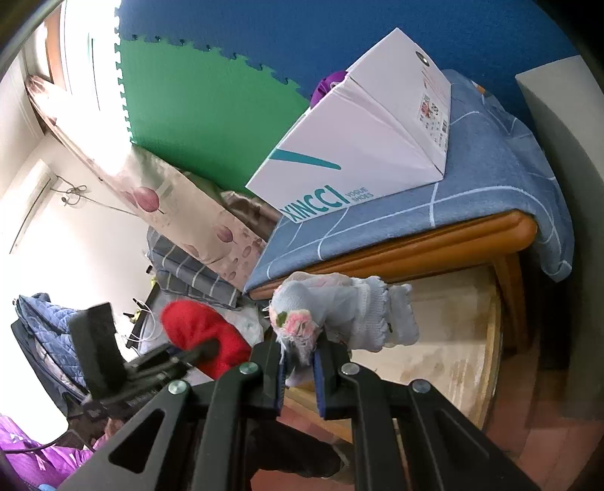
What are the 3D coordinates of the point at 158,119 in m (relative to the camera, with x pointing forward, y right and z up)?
(0.606, -0.501, 0.509)

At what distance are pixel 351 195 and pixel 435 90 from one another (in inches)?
6.74

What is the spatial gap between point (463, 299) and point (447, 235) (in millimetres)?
237

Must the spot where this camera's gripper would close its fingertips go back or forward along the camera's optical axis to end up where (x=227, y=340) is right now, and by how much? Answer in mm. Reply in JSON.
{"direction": "forward", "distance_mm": 73}

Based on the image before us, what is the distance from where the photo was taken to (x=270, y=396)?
0.235 ft

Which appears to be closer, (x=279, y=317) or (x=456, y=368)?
(x=279, y=317)

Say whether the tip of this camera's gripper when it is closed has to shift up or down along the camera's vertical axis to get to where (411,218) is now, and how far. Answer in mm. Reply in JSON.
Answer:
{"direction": "up", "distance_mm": 68}

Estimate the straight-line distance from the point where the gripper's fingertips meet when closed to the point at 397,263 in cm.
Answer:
10.1

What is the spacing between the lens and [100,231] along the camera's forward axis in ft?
4.142

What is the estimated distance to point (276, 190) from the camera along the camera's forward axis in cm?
33.1

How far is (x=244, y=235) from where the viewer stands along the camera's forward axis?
34.24 inches

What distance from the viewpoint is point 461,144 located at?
15.2 cm

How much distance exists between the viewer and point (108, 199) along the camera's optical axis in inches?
52.08

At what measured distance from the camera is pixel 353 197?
25.2 cm

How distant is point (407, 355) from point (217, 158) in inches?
34.26

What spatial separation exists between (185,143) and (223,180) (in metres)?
0.244

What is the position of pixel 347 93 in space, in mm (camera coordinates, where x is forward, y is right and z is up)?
(131, 35, 120)

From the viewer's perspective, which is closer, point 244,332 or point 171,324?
point 171,324

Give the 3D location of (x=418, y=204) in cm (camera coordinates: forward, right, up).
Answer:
(15.9, 9.2, 4.4)

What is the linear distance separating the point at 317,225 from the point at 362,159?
142mm

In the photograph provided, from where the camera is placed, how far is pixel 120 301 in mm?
1245

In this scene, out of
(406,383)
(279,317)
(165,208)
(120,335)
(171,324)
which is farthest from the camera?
(120,335)

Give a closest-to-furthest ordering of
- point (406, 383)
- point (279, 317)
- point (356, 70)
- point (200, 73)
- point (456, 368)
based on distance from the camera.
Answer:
point (279, 317)
point (356, 70)
point (456, 368)
point (406, 383)
point (200, 73)

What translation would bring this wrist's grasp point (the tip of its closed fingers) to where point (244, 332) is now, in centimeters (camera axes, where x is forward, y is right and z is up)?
(110.8, -30.1, -35.9)

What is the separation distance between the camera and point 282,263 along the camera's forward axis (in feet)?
1.031

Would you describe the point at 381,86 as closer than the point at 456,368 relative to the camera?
Yes

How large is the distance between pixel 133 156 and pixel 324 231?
0.965 metres
